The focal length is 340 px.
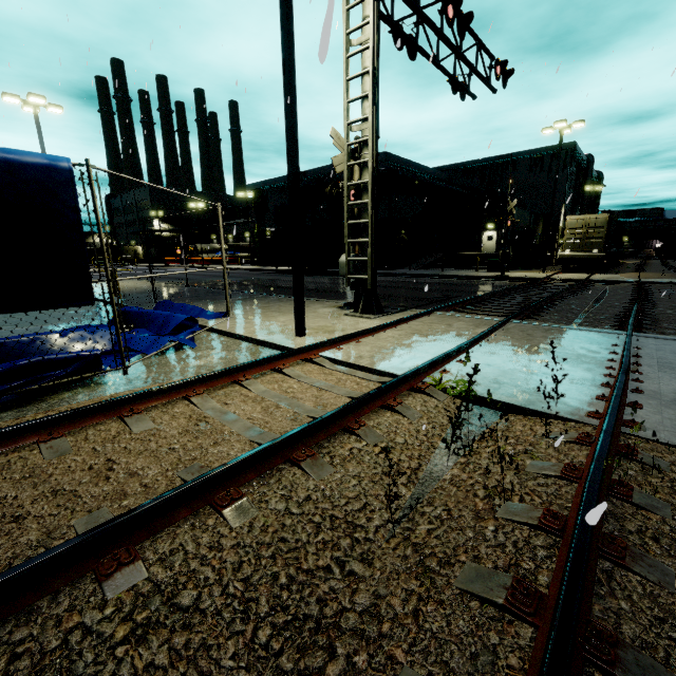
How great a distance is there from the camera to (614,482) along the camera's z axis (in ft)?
8.46

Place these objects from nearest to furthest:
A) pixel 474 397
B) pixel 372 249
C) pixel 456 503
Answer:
1. pixel 456 503
2. pixel 474 397
3. pixel 372 249

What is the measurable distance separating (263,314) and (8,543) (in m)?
8.29

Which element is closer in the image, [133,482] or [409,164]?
[133,482]

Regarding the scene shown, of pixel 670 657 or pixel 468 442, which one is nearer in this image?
pixel 670 657

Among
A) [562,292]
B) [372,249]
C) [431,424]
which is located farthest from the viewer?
[562,292]

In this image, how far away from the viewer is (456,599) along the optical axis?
182 cm

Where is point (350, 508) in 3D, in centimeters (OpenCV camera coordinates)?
(9, 129, 255)

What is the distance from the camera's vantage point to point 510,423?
12.6ft

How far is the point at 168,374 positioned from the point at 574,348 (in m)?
7.23

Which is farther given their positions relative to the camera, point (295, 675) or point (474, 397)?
point (474, 397)

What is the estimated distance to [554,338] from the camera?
6.94 m

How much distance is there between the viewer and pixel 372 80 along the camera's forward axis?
7793mm

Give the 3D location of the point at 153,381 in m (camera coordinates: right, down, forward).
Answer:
(-2.89, 0.69, 5.30)

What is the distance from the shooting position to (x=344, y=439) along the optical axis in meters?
3.38

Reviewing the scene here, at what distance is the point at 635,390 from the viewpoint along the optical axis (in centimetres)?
431

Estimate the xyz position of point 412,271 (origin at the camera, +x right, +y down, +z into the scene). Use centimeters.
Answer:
(655, -580, 2972)

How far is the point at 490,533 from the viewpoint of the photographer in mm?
2240

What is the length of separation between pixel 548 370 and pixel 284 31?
7.29 meters

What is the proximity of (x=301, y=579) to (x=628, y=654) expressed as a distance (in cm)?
159

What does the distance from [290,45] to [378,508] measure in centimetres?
751

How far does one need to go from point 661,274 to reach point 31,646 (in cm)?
3114

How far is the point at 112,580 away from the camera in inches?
73.7
